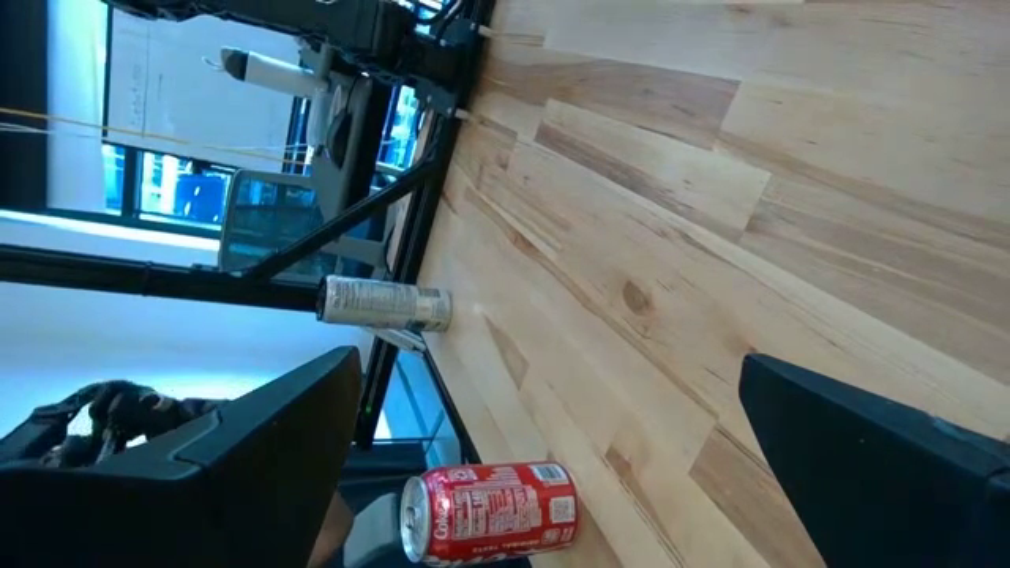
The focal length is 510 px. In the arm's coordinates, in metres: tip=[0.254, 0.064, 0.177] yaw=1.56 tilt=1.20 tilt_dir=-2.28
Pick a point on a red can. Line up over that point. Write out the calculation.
Red can: pixel (491, 513)
Where the gripper would land: (985, 399)
Offset right in the image ≈ -0.250 m
Offset up in the image ≈ -0.066 m
Image right, in the arm's axes = (cos(yaw), sin(yaw)) = (cos(1.56), sin(1.56)) = (0.011, 1.000)
Image up, in the arm's axes = (-sin(yaw), cos(yaw)) = (-1.000, 0.011)
Move = offset right × image right + offset up × image up = -0.250 × (0.011, 1.000) + (-0.066) × (-1.000, 0.011) = (0.063, -0.251) m
New position = tip + move = (0.254, 0.064) + (0.063, -0.251) = (0.317, -0.187) m
Distance to move = √(0.063² + (-0.251)²) = 0.259 m
Lined up already (within 0.02 m)? 0.259 ≥ 0.02, so no
